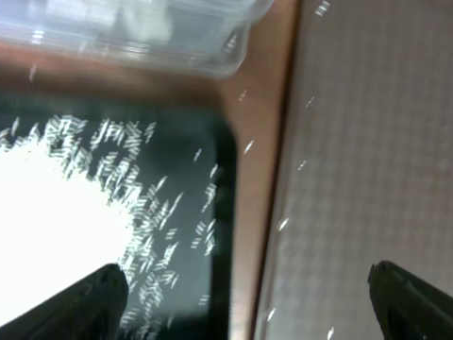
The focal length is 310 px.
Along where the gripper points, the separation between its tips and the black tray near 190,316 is 0.10 meters.
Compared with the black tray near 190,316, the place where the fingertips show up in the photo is higher.
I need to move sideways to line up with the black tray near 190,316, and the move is 0.04 meters left.
